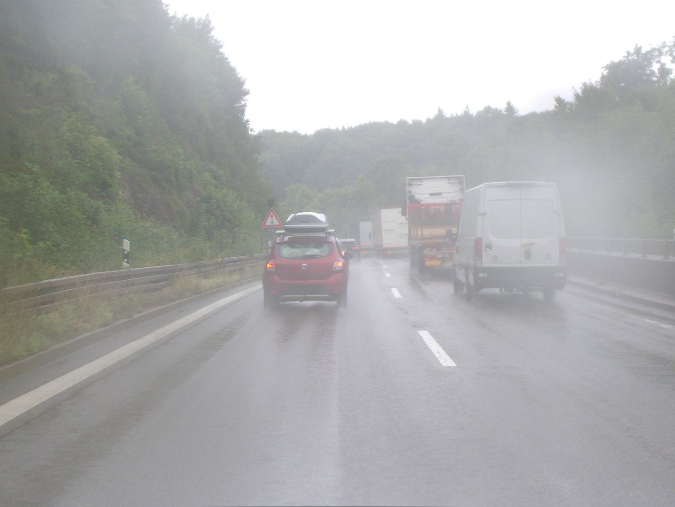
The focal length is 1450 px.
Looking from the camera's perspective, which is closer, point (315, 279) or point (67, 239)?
point (315, 279)

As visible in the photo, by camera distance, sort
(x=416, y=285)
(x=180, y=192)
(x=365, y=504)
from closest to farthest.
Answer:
(x=365, y=504)
(x=416, y=285)
(x=180, y=192)

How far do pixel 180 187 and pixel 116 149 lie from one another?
1721 centimetres

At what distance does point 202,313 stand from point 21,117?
605 inches

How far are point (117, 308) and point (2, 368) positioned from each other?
9713 millimetres

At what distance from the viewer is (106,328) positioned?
21317 mm

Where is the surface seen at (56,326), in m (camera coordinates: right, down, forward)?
(-3.83, 0.99, 19.66)

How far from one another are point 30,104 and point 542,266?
22987mm

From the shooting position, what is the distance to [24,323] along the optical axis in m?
18.0

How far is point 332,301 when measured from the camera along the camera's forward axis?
28.5 metres

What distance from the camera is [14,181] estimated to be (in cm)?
3338

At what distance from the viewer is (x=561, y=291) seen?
29722 mm

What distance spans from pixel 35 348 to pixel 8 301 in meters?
1.51

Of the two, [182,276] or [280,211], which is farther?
[280,211]

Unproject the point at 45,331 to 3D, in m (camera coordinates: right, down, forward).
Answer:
(-3.89, 1.03, 19.20)

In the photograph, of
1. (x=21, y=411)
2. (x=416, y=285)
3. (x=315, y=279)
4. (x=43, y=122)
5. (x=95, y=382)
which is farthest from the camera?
(x=416, y=285)

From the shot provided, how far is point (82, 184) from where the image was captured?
151 ft

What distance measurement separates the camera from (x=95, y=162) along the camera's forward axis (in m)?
54.4

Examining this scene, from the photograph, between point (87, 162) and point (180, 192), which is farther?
point (180, 192)

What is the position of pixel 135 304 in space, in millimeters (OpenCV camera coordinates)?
(-3790, 945, 27061)

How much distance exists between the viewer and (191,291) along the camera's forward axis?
112ft

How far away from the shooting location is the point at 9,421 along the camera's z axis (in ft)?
38.9

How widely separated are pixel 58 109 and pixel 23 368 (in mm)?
29282
